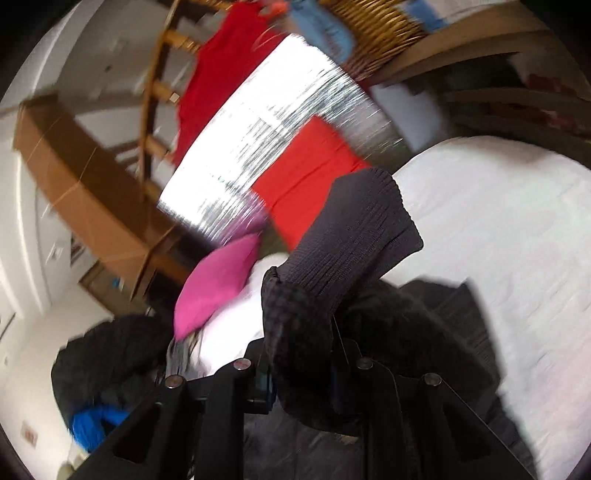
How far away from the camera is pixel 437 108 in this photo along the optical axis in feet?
1.990

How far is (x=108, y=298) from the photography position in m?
3.068

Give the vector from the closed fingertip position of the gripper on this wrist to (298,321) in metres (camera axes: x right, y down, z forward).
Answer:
(-0.001, -0.013, -0.046)

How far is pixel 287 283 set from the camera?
89 mm

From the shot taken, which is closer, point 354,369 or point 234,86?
point 354,369

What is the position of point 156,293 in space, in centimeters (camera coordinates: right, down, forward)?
(-70.7, 16.7, 95.3)

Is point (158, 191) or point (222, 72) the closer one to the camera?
point (222, 72)

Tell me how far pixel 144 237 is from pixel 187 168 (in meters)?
0.368

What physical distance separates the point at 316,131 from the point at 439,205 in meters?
0.537

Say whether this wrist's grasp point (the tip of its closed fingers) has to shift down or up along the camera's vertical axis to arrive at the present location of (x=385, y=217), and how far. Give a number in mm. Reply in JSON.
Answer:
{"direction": "up", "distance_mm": 56}

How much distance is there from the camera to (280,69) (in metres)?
0.586

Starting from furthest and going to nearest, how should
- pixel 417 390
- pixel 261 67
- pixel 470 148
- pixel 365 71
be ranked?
1. pixel 261 67
2. pixel 365 71
3. pixel 470 148
4. pixel 417 390

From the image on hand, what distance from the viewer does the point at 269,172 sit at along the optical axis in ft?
2.669

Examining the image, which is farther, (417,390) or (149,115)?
(149,115)

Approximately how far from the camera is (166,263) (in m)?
0.891

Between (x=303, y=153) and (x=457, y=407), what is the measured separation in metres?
0.792

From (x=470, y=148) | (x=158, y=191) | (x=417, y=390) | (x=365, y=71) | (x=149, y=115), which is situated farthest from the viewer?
(x=158, y=191)

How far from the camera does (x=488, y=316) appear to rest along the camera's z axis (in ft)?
0.564

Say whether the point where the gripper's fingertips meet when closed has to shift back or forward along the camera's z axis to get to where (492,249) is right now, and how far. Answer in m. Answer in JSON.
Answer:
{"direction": "forward", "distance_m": 0.076}

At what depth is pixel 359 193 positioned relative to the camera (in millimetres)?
99

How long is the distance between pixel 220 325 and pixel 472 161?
787mm

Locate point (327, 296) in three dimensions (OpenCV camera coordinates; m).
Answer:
(0.011, 0.015, 0.091)

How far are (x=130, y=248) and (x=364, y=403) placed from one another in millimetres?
1123

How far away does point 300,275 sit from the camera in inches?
3.60

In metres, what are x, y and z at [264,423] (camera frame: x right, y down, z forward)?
(-0.056, 0.266, 0.295)

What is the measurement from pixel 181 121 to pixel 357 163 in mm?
727

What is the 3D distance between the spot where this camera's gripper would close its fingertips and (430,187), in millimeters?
404
